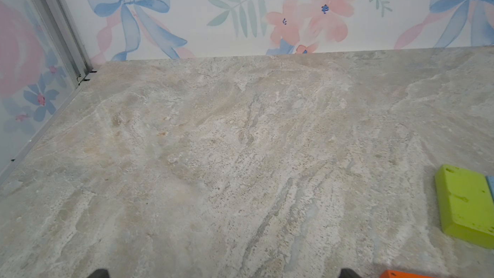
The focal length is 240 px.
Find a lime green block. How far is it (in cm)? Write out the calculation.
Position in the image: (471, 222)
Endpoints: (440, 216), (492, 198)
Size in the image = √((492 − 440)² + (216 − 198)²) = 55 px
True size ≈ 4.1 cm
Distance = focal length × true size ÷ size in the image = 240 × 4.1 ÷ 55 = 17.9 cm
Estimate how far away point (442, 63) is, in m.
0.361
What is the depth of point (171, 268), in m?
0.177
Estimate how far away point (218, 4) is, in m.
0.401
